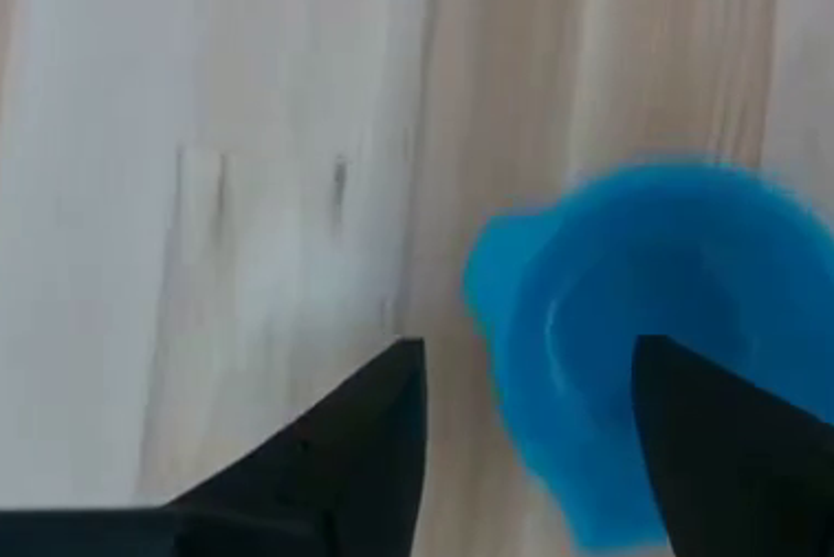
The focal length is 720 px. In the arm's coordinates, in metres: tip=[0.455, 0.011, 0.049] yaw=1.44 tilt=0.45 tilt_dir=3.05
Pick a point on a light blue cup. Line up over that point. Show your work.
Light blue cup: at (678, 252)
Spot straight below the gripper: (521, 363)
Gap right in the picture: about 0.032 m
Gap up in the picture: about 0.020 m
Picture right, in the arm's axes = (cos(yaw), sin(yaw)) = (cos(1.44), sin(1.44)) = (0.130, 0.991)
Picture up, in the arm's axes = (-sin(yaw), cos(yaw)) = (-0.991, 0.130)
Move = gap right * picture right + gap up * picture up = 0.032 * (0.130, 0.991) + 0.020 * (-0.991, 0.130) = (-0.016, 0.034) m
Target = tip + move = (0.455, 0.011) + (-0.016, 0.034) = (0.439, 0.045) m
Distance to move = sqrt((-0.016)^2 + 0.034^2) = 0.038 m
Lined up before moving (within 0.02 m)? 0.038 >= 0.02, so no
